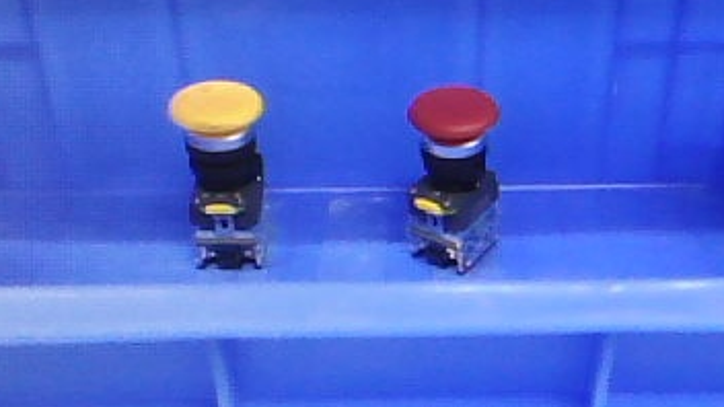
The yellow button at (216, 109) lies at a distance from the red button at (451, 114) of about 3.8 inches.
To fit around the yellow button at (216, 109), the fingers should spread 1.5 inches.
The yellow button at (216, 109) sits 16.6 inches from the camera.
